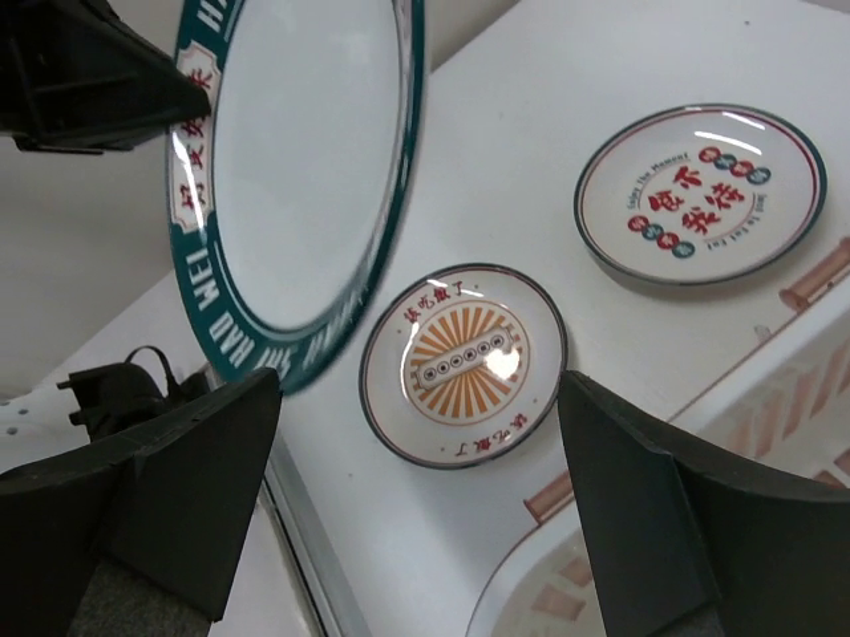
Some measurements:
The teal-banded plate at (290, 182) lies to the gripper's left.
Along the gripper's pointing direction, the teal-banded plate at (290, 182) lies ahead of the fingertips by 0.100 m.
